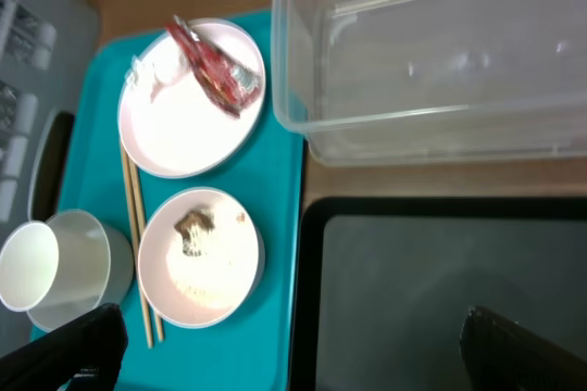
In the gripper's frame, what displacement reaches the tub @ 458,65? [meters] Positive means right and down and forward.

[0.148, -0.045, 0.265]

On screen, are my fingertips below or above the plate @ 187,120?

Below

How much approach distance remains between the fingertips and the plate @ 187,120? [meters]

0.324

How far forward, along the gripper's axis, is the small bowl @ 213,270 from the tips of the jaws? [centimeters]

20.2

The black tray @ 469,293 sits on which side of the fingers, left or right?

right

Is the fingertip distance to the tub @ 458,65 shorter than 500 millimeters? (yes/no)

Yes

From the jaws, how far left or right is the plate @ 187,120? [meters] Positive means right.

-0.120

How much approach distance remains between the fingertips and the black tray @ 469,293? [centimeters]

14.5

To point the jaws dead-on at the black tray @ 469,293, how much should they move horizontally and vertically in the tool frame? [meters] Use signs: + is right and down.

[0.137, 0.113]

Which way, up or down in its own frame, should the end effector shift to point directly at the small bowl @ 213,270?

down

